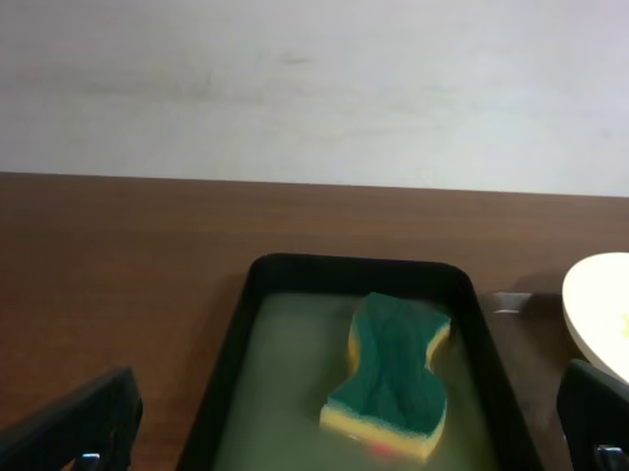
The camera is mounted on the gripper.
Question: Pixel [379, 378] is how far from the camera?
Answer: 275 mm

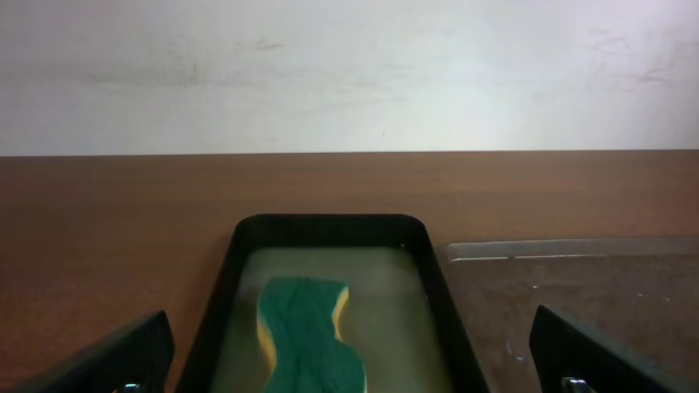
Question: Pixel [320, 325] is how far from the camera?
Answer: 263 mm

